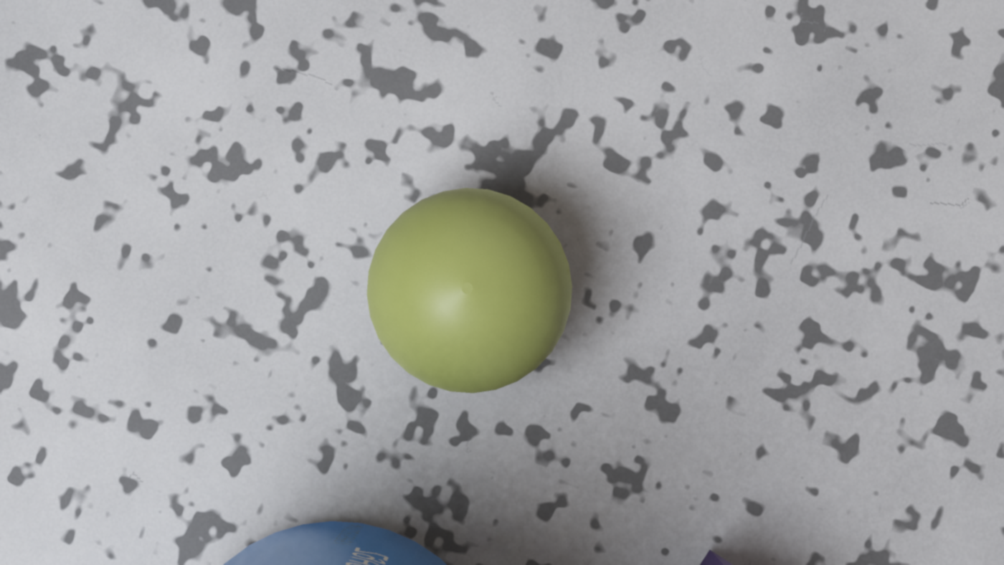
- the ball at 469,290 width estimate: 4.1 centimetres
